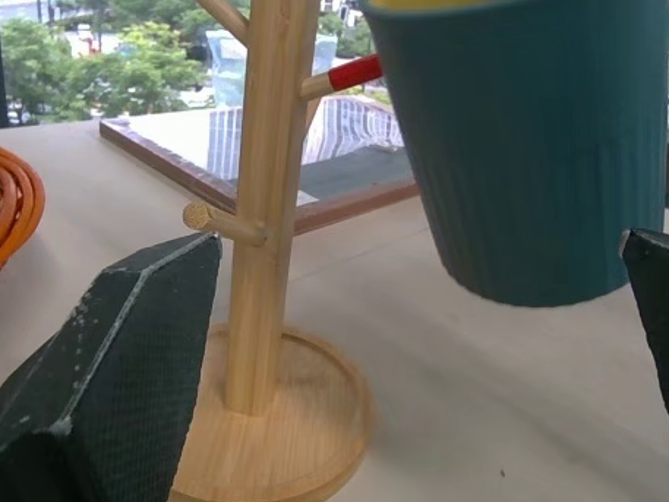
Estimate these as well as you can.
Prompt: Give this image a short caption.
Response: Teal cup beside a wooden peg stand

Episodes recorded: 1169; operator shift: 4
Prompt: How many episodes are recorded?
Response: 1169 episodes have been recorded.

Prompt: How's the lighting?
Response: Bright daylight comes from the background, leaving the black gripper fingers fairly dark.

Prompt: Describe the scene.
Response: A wooden stand with pegs and a round base sits on a pale surface, with a large teal cup-like container raised beside it and black gripper fingers at the left and right edges. Behind them lies a brown-framed reflective panel, and a coil of orange tubing or cable shows at the left. Green trees are visible in the background.

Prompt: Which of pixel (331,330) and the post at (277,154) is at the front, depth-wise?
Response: the post at (277,154)

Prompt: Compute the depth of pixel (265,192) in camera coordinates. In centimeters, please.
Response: About 22.0 centimetres.

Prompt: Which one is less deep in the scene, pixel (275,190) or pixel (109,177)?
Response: That's pixel (275,190).

